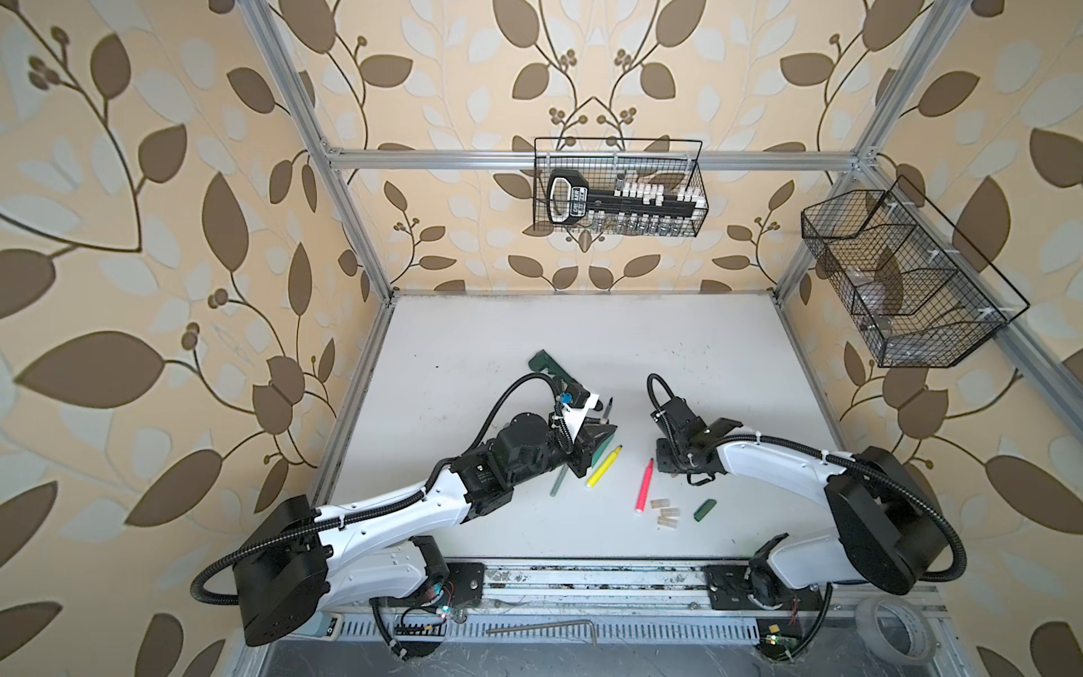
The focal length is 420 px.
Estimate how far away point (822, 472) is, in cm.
48.6
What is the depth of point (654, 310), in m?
1.21
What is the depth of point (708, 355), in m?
1.09
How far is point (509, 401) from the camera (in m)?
0.70
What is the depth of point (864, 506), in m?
0.44
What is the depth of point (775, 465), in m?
0.54
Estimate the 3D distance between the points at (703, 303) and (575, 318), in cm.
38.4
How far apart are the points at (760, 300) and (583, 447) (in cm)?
84.6
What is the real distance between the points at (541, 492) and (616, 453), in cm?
18.2
